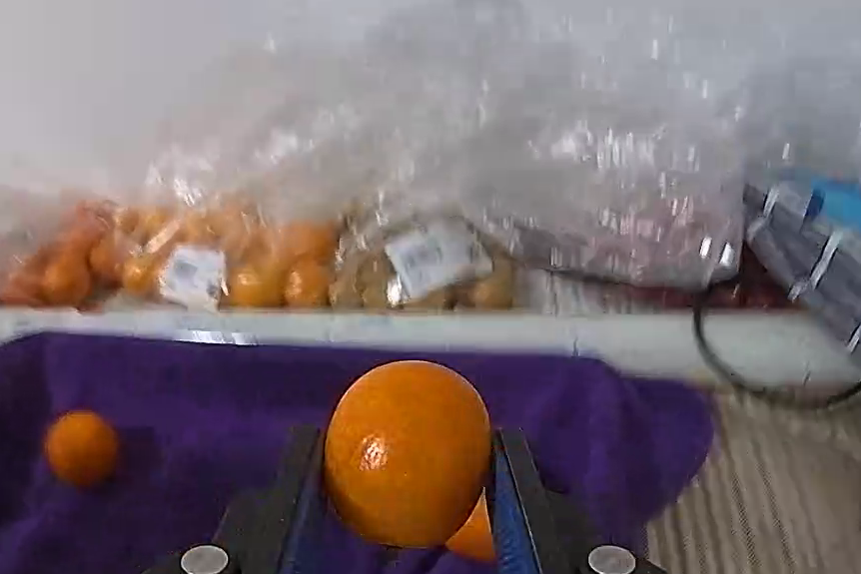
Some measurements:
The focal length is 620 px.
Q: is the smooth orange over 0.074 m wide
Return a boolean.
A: False
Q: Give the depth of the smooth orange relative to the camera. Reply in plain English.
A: That's 0.10 m.
